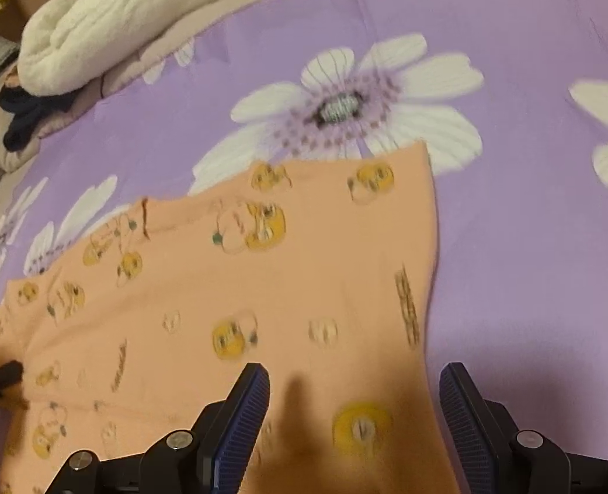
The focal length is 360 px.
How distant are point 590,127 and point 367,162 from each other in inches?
6.22

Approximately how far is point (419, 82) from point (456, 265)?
0.578ft

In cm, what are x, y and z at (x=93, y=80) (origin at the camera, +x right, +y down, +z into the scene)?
(-41.5, -32.3, 55.7)

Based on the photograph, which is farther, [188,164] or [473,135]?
[188,164]

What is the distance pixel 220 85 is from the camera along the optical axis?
39.2 cm

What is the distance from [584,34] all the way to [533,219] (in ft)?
0.92

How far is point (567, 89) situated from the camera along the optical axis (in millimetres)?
205

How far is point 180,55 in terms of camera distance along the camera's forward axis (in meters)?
0.48

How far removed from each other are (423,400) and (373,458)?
30 millimetres

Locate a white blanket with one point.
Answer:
(143, 0)

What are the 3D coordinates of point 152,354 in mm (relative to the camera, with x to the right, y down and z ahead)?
(-89, 59, 190)

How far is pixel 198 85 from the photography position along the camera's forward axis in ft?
1.37

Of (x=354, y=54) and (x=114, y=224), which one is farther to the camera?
(x=354, y=54)

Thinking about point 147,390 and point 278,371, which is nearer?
point 278,371

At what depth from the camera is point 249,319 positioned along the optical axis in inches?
6.99

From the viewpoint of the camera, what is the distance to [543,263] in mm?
141

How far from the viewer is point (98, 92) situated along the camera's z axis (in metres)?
0.57

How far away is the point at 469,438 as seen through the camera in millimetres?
73
